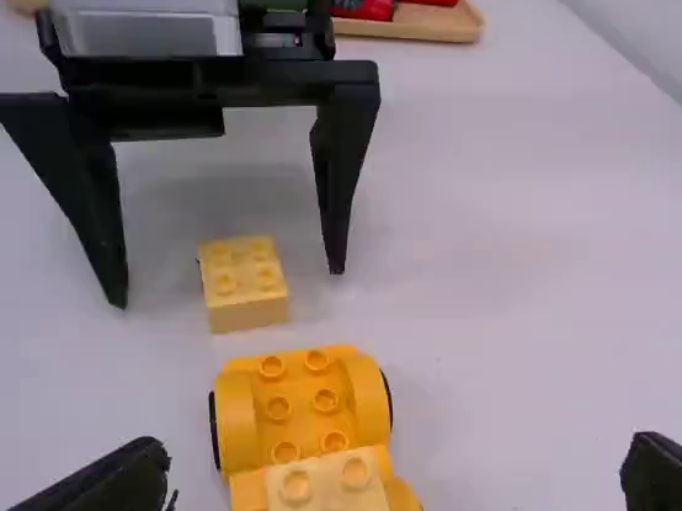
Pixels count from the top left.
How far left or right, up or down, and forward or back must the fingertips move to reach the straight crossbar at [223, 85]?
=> The TCP reaches the straight crossbar at [223, 85] after a tool-frame translation of 6.3 cm to the left, 6.2 cm up and 11.5 cm forward.
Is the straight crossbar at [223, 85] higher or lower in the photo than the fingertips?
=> The straight crossbar at [223, 85] is higher in the photo.
